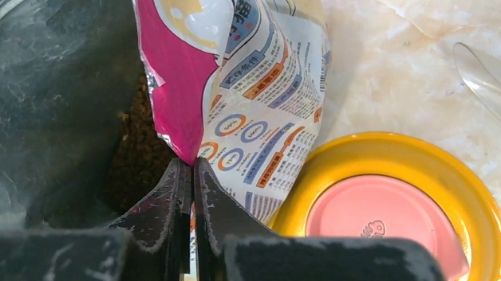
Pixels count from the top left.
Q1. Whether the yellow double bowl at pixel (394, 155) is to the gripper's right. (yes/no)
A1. yes

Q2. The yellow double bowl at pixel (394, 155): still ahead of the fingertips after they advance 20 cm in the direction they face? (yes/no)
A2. no

